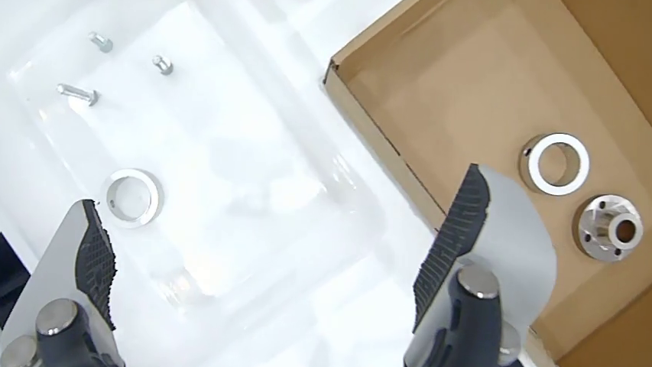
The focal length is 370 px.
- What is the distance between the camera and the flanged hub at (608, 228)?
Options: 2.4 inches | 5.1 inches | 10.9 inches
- 10.9 inches
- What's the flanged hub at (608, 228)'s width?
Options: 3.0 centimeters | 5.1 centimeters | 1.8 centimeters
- 5.1 centimeters
